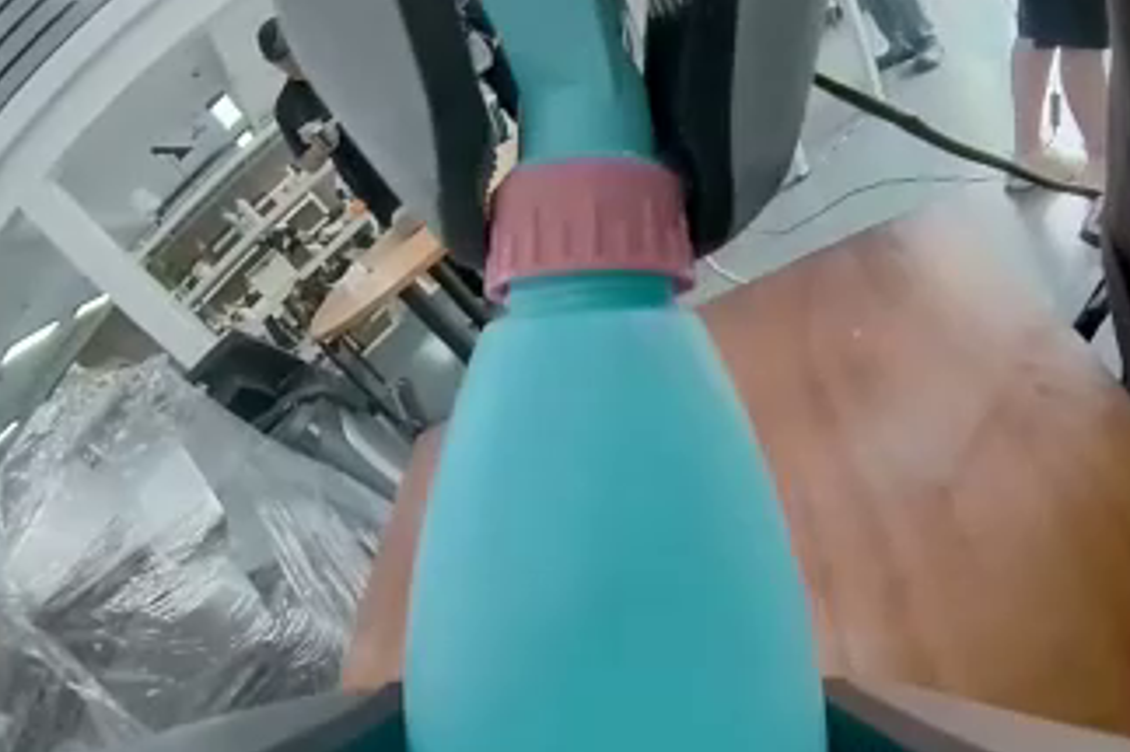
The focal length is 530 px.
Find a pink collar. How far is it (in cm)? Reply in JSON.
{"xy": [589, 225], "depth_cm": 6.5}
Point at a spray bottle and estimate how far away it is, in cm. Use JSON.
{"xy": [617, 669], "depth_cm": 5.7}
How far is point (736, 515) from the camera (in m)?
0.066
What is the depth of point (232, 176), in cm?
307.3
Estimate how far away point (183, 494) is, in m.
0.451
